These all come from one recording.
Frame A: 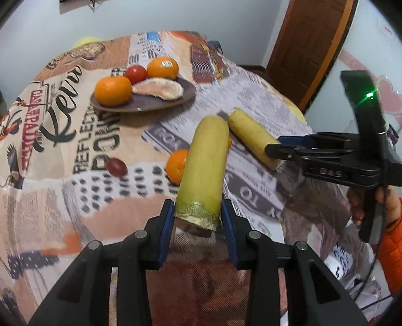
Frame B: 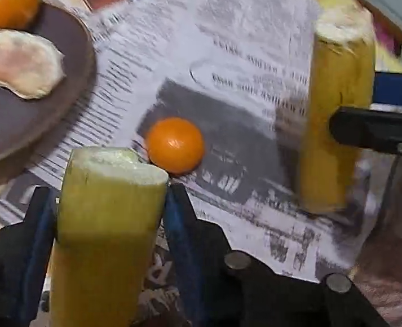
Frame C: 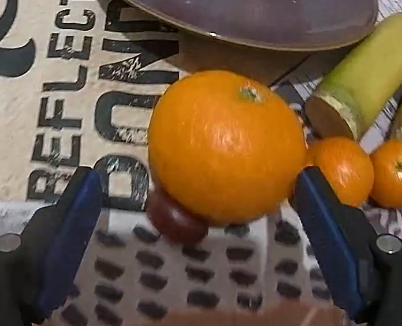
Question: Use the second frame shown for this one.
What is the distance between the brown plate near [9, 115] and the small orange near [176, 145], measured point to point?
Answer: 11.0 cm.

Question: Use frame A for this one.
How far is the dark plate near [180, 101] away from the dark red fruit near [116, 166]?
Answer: 13.5 cm.

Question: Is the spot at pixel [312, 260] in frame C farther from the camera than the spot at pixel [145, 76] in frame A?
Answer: No.

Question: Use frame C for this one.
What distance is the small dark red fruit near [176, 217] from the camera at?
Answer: 14.2 cm.

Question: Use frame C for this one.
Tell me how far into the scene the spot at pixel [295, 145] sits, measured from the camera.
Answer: 13.2 cm.

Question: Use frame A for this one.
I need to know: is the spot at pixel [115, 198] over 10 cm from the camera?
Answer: Yes.

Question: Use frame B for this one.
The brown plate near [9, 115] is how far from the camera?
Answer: 19.8 cm.

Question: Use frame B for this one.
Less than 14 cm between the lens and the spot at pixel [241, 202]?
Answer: No.

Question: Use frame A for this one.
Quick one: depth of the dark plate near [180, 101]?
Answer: 23.3 cm.

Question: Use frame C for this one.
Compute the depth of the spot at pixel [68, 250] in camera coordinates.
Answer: 8.7 cm.

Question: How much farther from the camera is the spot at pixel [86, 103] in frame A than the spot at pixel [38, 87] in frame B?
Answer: 4.2 cm.

